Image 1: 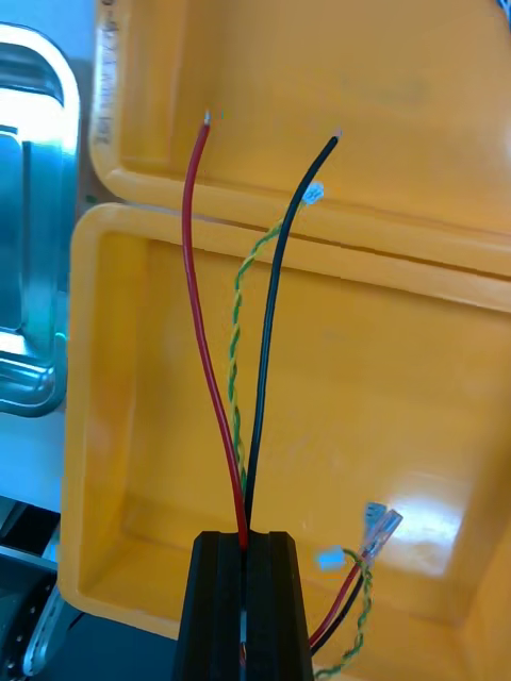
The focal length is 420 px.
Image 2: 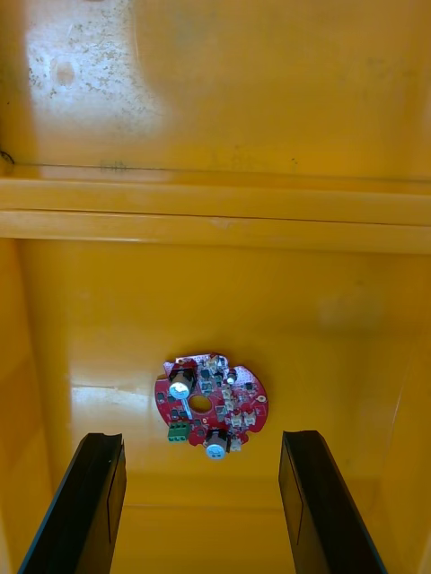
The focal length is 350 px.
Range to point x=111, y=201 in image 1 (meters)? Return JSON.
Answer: {"answer_m": 0.29}
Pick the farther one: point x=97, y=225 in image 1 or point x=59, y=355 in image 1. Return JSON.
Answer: {"answer": "point x=59, y=355 in image 1"}
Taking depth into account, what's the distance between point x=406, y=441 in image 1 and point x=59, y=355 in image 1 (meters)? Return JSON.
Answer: {"answer_m": 0.27}
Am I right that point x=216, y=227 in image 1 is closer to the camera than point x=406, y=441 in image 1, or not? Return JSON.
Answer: {"answer": true}
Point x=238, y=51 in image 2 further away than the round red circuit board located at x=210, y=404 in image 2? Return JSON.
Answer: {"answer": false}
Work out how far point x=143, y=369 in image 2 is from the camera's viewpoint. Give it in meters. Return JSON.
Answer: {"answer_m": 0.29}
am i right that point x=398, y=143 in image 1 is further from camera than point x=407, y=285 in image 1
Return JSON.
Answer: {"answer": true}
